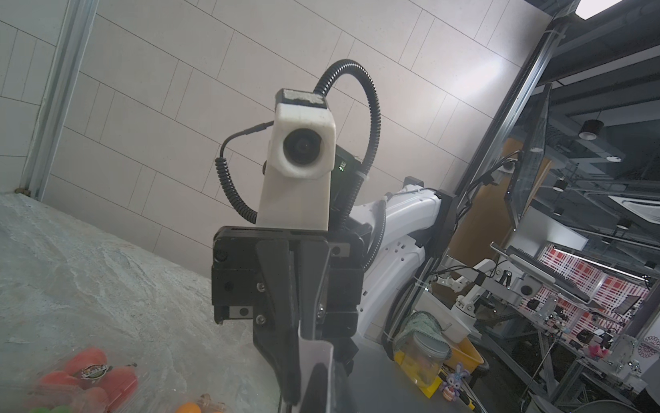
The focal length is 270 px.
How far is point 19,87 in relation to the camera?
21.75 inches

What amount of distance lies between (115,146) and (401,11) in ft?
2.434

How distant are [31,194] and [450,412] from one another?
1108 millimetres

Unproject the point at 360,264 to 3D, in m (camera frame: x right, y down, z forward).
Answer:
(0.022, 0.041, 0.198)

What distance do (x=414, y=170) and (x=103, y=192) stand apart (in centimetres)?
79.1

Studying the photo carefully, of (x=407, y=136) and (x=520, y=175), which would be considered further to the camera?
(x=407, y=136)

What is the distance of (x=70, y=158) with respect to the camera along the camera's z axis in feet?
2.133

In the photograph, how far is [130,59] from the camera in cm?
62.4

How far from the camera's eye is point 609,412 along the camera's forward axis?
40.86 inches

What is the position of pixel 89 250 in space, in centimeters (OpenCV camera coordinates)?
(-49.3, 8.5, 54.3)

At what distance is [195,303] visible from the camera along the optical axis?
548 mm

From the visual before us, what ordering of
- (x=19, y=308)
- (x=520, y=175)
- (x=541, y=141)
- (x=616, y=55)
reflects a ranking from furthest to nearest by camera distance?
(x=616, y=55)
(x=541, y=141)
(x=520, y=175)
(x=19, y=308)

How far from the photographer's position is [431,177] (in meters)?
0.717

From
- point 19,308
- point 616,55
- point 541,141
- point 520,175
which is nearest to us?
point 19,308

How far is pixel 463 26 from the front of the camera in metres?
0.657

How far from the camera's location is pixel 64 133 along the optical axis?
2.100 ft

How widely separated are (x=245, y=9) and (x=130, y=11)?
0.249m

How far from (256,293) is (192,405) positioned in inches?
11.23

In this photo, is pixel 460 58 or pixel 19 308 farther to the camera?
pixel 460 58

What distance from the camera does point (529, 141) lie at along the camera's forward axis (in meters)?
0.537

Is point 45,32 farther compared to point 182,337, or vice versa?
point 45,32

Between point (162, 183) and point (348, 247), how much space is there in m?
0.652

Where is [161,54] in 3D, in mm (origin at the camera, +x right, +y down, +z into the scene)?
(-387, -325, 627)
